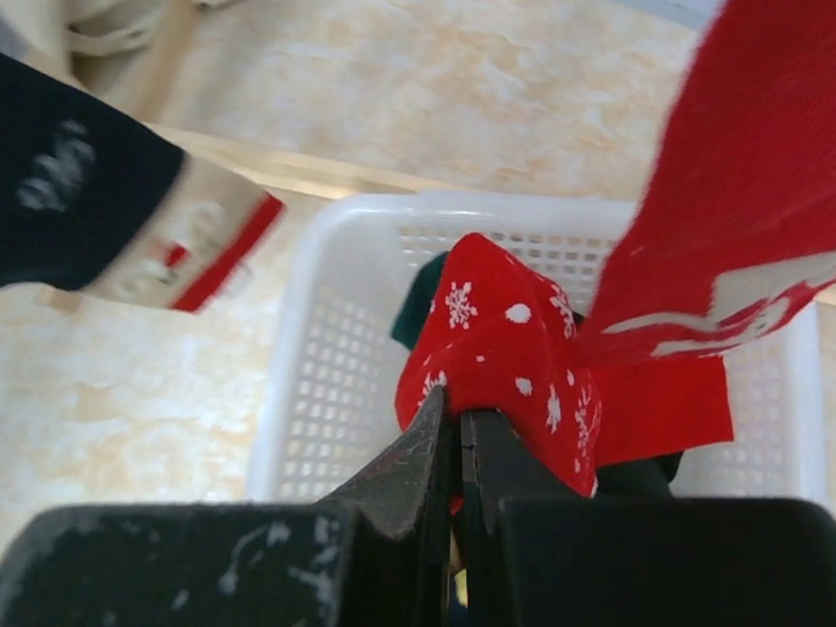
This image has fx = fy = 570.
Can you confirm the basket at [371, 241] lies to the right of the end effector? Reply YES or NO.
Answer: NO
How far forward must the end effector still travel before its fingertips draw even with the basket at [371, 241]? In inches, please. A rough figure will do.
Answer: 6
